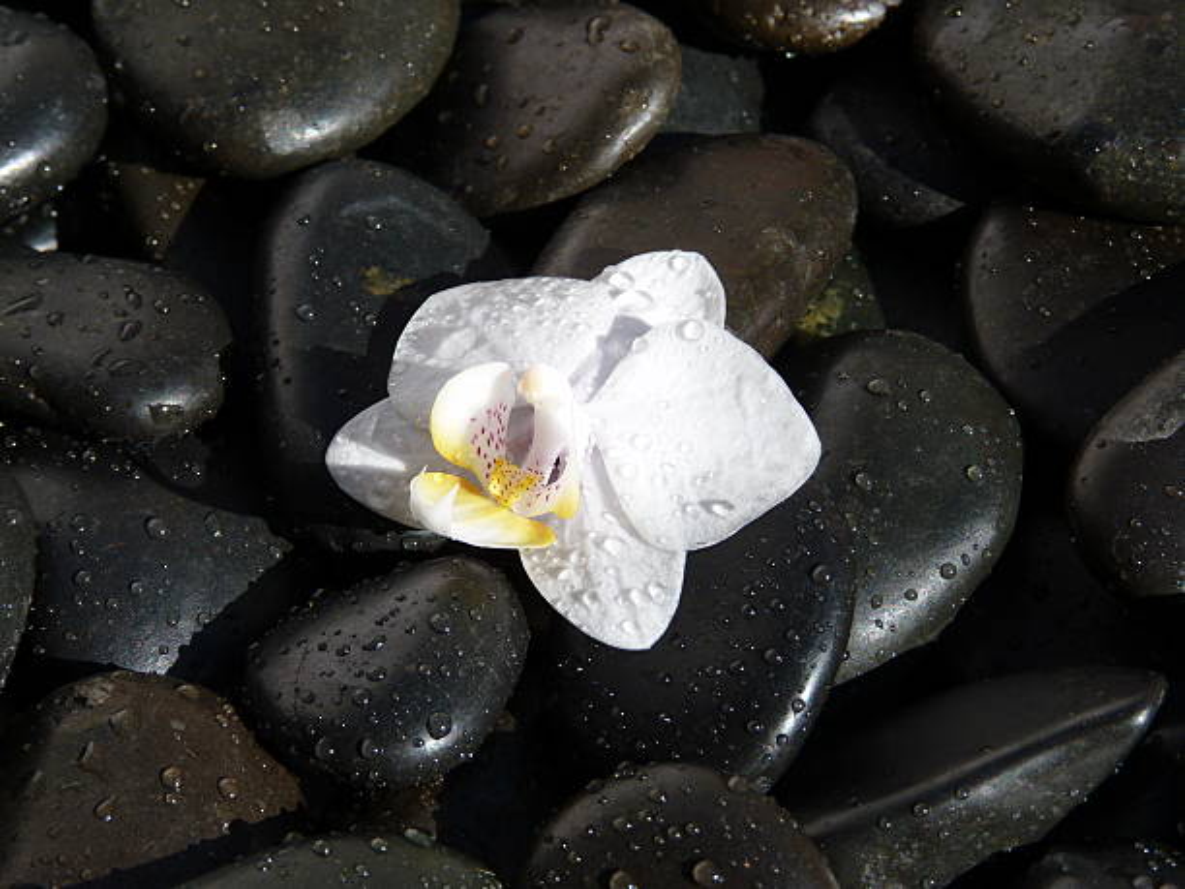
**Question:** The surface at (99,183) or the white orchid flower at (581,434), farther from camera?
**Answer:** surface at (99,183)

**Question:** Give the 3D distance separating the oval stone at (347,320) and the white petal at (699,436). (Unit: mm)
**Answer:** 68

**Question:** How far away does the yellow lip of orchid at (502,458) sit from the point where this was shot (mm)?
**Answer:** 338

**Question:** Can you measure the yellow lip of orchid at (502,458) to the surface at (591,680) (mm)?
**Answer:** 40

**Question:** Please estimate how far the white orchid flower at (581,434) lies from the surface at (653,361). (Unit: mm)
**Answer:** 17

**Question:** For this image, determine the depth of the white petal at (699,436). (Unit: mm)
**Answer:** 337

**Question:** Depth of the oval stone at (347,320) from the viewer (mm)?
**Answer:** 361

**Question:** I want to know how far the surface at (1141,272) is from the surface at (99,183). (Unit: mm)
**Answer:** 200

